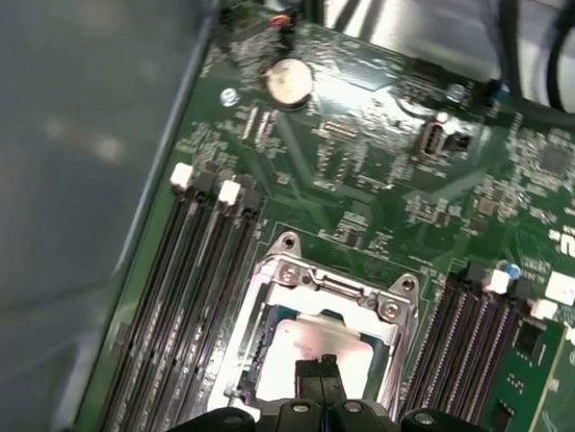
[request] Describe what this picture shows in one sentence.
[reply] A dark gripper reaches over a green computer motherboard with a processor in a metal socket frame and memory slots on both sides.
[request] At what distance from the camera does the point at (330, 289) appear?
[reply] About 17.8 centimetres
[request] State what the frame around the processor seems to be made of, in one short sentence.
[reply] It seems to be made of shiny, silvery metal.
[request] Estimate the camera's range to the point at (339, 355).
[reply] About 17.0 centimetres
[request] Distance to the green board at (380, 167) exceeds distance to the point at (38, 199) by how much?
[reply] About 7.5 centimetres
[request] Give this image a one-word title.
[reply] Motherboard
